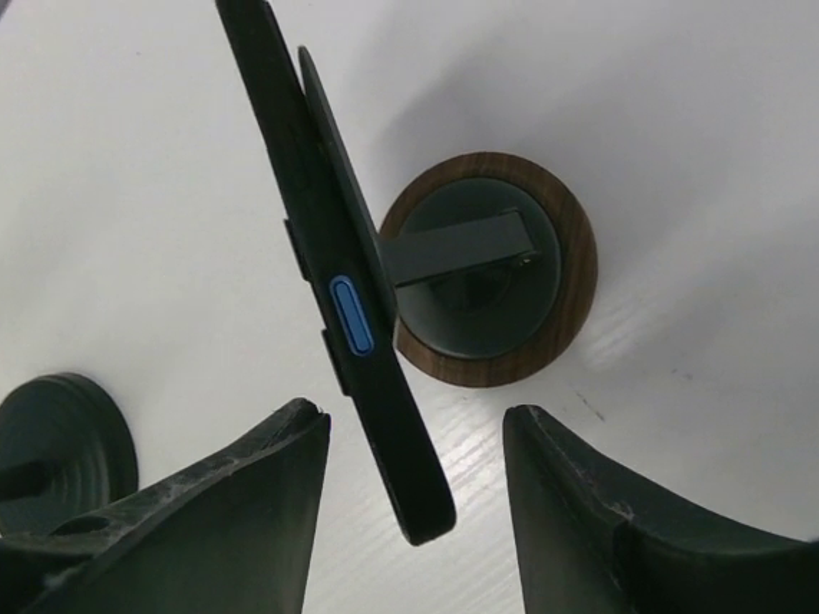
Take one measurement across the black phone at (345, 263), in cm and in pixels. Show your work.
Actual span ~ 1.8 cm
Edges: (304, 276), (378, 253)
Span in pixels = sqrt((378 - 304)**2 + (276 - 253)**2) = 77 px
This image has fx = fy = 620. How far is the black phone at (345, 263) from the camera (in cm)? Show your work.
Distance from the camera = focal length * actual span / span in pixels = 620 * 1.8 / 77 = 14.5 cm
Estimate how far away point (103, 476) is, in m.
0.322
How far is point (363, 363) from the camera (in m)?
0.137
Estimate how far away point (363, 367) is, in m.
0.137
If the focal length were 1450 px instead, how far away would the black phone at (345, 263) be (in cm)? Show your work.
Distance from the camera = focal length * actual span / span in pixels = 1450 * 1.8 / 77 = 33.9 cm
